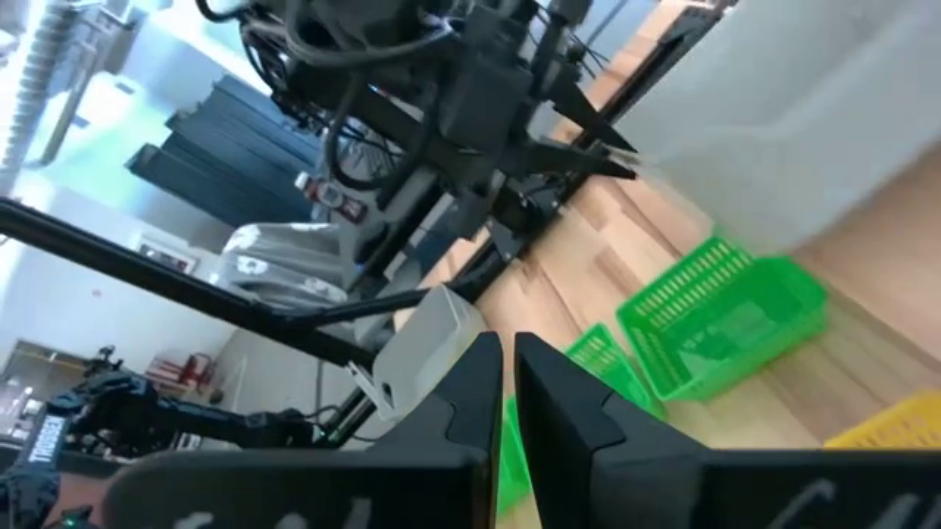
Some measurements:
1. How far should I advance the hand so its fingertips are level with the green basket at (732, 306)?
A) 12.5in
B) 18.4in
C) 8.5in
A)
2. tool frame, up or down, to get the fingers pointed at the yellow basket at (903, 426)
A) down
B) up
A)
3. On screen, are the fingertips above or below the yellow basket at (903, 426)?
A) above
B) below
A)
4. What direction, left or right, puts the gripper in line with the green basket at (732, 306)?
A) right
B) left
A)
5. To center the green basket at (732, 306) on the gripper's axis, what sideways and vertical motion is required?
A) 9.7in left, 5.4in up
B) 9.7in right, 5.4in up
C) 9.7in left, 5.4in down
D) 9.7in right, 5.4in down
D)
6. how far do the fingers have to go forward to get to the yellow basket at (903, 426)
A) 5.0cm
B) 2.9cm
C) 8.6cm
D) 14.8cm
D)
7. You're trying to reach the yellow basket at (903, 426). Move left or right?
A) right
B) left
A)
